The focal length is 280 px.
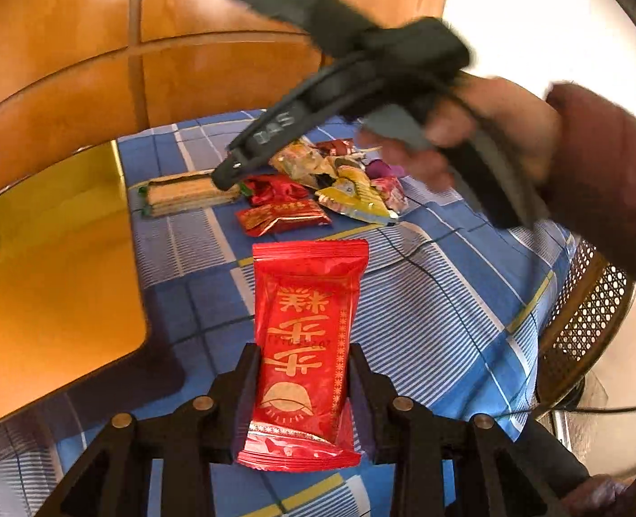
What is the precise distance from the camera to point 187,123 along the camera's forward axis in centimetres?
39.4

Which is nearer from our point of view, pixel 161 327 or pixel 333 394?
pixel 333 394

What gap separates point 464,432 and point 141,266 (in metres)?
0.220

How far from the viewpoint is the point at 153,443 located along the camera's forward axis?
0.054 m

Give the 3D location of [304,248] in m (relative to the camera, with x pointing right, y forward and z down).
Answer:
(-0.005, 0.116, -0.004)

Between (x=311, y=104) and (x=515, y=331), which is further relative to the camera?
(x=515, y=331)

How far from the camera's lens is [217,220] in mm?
233

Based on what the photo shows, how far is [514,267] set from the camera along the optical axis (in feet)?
0.844

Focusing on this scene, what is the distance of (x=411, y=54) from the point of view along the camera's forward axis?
7.9 centimetres

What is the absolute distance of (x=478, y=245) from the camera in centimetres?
27.1

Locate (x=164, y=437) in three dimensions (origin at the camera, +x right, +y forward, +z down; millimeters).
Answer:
(-43, 57, 50)

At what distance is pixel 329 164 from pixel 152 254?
0.210m

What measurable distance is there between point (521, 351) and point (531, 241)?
215mm

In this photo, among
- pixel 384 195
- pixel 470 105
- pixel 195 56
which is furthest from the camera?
pixel 195 56

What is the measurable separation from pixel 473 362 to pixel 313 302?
14.1 cm

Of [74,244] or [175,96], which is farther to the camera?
[175,96]

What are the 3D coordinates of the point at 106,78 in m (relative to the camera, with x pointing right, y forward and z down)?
(-0.346, 0.287, -0.317)

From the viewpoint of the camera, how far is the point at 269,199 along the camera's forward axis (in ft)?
0.805

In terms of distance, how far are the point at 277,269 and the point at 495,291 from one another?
0.716ft

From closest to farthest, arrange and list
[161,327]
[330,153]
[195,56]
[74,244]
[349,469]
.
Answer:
[349,469]
[161,327]
[74,244]
[330,153]
[195,56]

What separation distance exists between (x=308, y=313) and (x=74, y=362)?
161 mm

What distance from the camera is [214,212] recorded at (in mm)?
240

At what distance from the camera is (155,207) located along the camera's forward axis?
219mm
